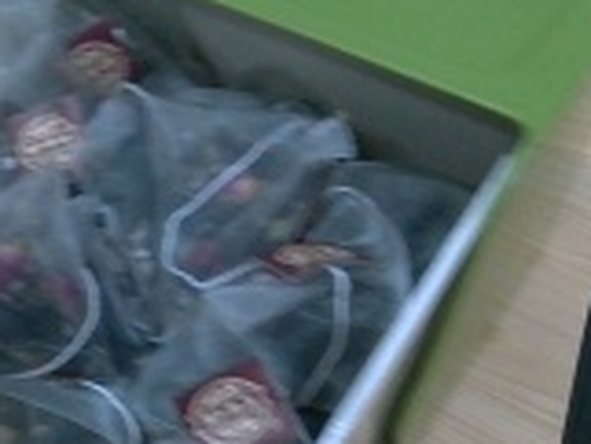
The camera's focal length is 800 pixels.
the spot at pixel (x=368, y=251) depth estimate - 0.177 m
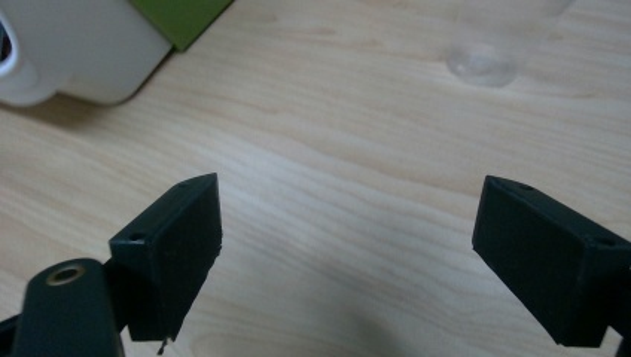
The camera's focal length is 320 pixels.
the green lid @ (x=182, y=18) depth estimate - 0.225 m
